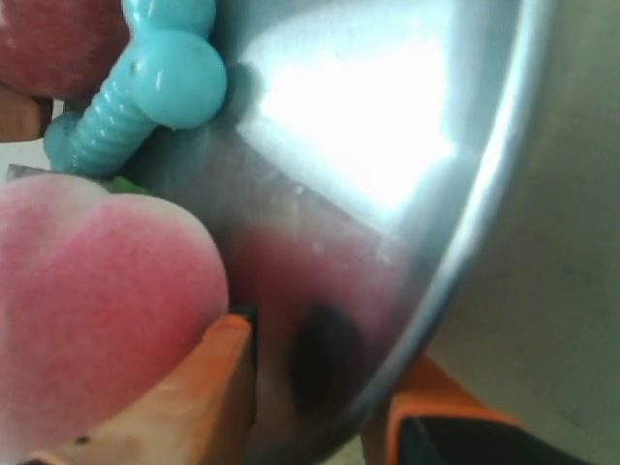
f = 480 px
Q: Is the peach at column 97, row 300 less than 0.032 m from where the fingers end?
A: no
